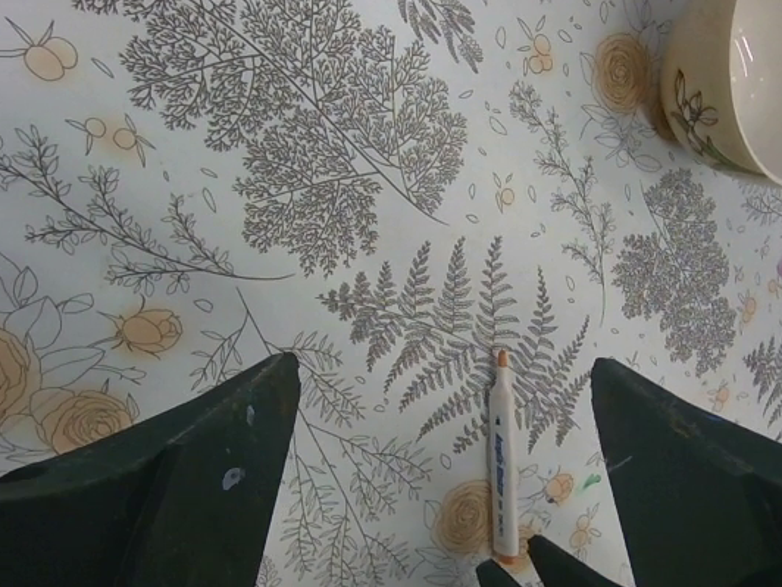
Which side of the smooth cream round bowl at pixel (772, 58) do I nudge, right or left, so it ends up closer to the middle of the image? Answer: Right.
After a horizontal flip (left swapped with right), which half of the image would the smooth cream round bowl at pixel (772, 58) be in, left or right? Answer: Left.
